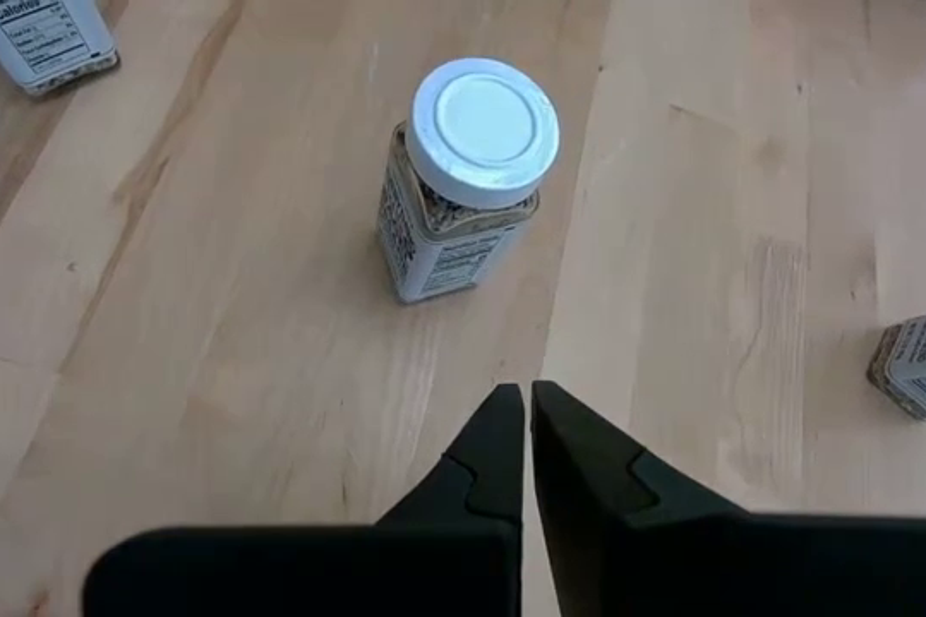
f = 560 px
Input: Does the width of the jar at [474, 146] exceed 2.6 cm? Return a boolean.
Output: true
